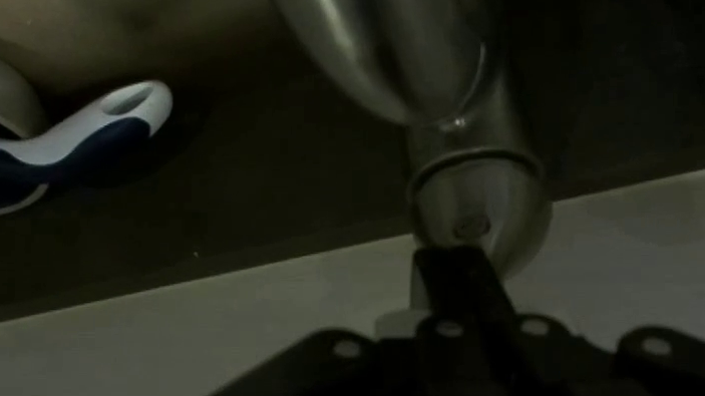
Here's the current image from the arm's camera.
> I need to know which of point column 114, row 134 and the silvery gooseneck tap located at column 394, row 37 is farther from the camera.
point column 114, row 134
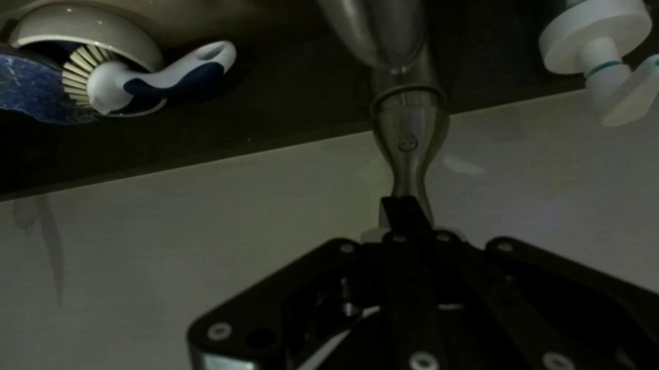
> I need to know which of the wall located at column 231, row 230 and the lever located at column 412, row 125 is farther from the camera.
the wall
